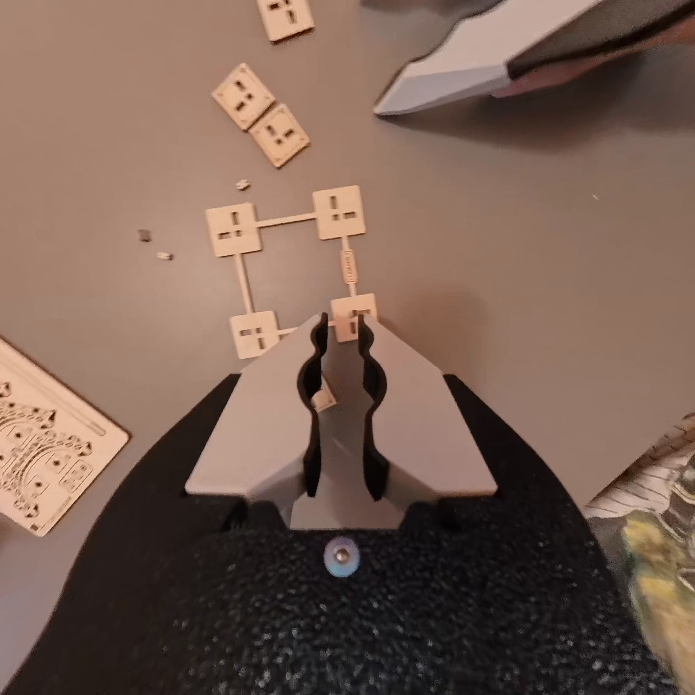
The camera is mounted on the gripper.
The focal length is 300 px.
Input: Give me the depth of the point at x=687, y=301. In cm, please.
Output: 18.9
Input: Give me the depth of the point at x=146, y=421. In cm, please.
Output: 18.3
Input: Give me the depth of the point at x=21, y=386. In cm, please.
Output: 17.3
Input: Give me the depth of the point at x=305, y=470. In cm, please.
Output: 7.0
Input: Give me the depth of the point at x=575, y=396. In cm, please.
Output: 19.6
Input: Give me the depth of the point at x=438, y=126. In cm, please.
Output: 16.6
